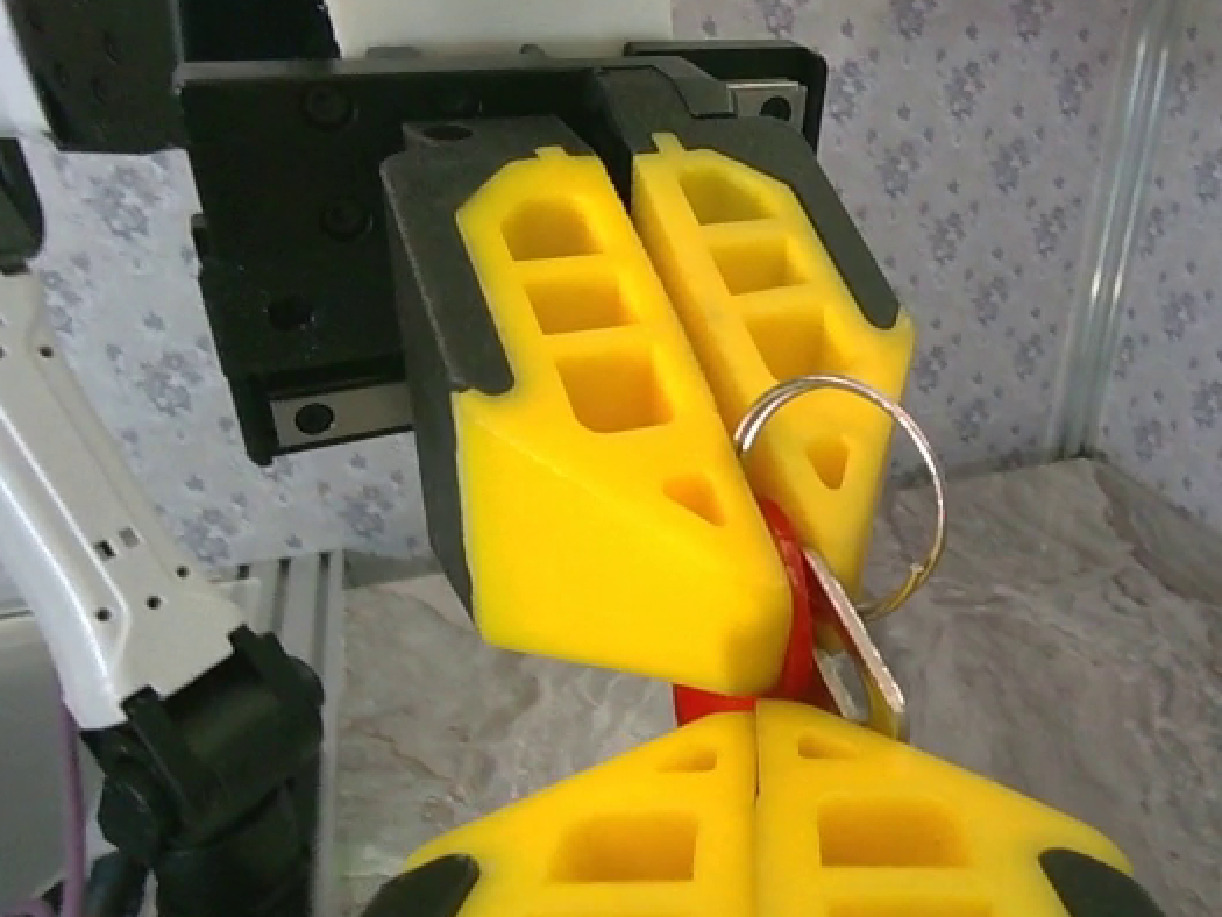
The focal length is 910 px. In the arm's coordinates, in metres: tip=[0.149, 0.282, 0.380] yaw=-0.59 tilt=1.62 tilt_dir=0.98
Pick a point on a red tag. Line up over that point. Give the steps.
Red tag: pixel (797, 685)
Going straight down, the gripper lands at: (755, 752)
Error right in the image ≈ 0.003 m
Error up in the image ≈ -0.001 m
Image right, in the arm's axes = (cos(yaw), sin(yaw)) = (cos(-0.59), sin(-0.59)) = (0.831, -0.556)
Image up, in the arm's axes = (-sin(yaw), cos(yaw)) = (0.556, 0.831)
Move = error right · image right + error up · image up = 0.003 · (0.831, -0.556) + (-0.001) · (0.556, 0.831) = (0.002, -0.002) m
Goal = tip + move = (0.149, 0.282) + (0.002, -0.002) = (0.151, 0.280) m
Distance to move = √(0.002² + (-0.002)²) = 0.003 m
Lined up before the move (within 0.02 m)? 0.003 < 0.02, so yes
